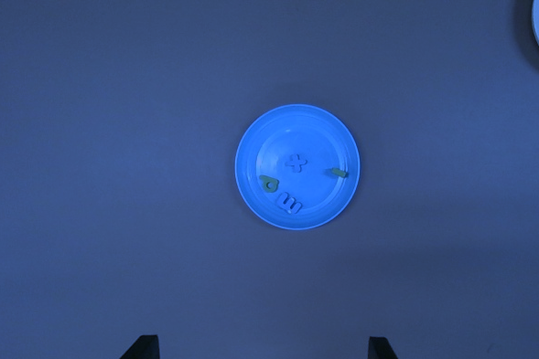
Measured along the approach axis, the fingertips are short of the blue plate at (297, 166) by 43 centimeters.
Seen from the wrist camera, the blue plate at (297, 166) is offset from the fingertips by 3 centimeters right.
